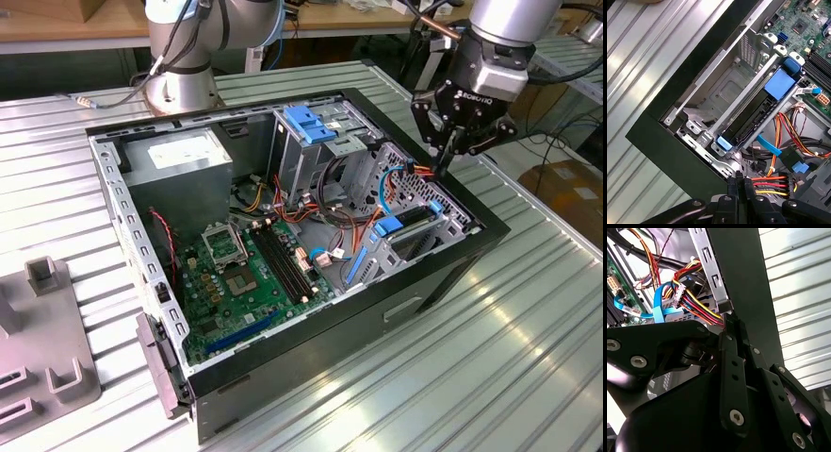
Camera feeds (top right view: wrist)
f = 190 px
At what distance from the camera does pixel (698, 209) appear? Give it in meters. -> 0.098 meters
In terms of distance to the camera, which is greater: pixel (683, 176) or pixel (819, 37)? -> pixel (819, 37)
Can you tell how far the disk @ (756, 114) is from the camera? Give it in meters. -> 0.192 meters
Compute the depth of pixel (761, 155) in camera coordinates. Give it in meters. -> 0.272 meters
